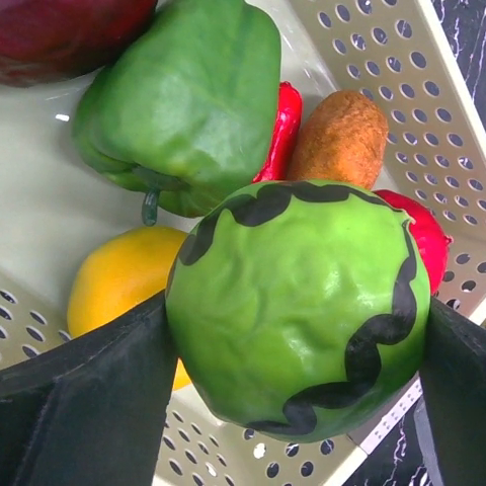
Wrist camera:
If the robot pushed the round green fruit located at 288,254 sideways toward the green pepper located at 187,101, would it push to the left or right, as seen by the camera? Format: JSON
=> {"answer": "left"}
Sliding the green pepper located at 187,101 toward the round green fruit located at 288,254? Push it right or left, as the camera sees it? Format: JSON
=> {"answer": "right"}
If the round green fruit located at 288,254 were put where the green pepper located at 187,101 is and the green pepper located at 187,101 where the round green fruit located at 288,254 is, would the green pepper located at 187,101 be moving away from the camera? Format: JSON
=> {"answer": "no"}
